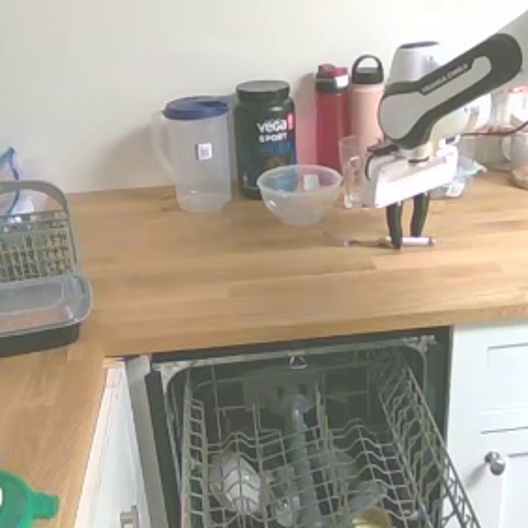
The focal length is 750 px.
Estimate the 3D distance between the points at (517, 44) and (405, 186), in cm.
36.6
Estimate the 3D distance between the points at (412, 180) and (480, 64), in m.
0.324
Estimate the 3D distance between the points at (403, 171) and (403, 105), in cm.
19.6
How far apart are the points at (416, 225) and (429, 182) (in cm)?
8.6
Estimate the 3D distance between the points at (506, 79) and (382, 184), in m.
0.313
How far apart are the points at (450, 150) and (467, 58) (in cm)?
32.0
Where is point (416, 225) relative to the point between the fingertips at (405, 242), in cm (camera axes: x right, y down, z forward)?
1.9, -3.0, -0.3
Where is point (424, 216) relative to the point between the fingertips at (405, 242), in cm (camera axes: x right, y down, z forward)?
3.0, -4.6, -1.2
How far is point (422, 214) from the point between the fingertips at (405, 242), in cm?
5.8
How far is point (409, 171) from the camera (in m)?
1.231
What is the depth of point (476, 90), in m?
0.958
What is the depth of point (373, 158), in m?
1.192
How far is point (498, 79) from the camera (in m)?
0.932
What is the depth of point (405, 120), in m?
1.049
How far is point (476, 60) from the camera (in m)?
0.948
